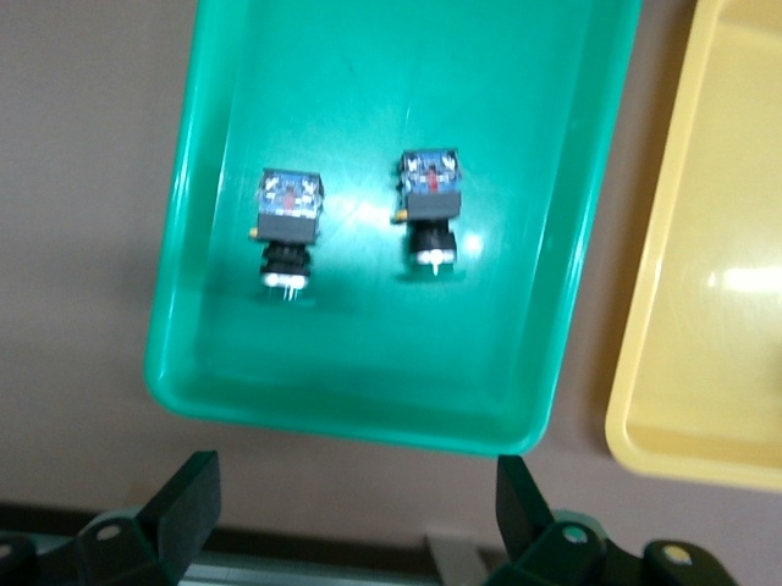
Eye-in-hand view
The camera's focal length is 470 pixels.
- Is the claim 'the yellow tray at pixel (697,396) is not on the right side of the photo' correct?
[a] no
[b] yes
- a
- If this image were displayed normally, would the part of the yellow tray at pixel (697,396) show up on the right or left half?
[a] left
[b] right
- b
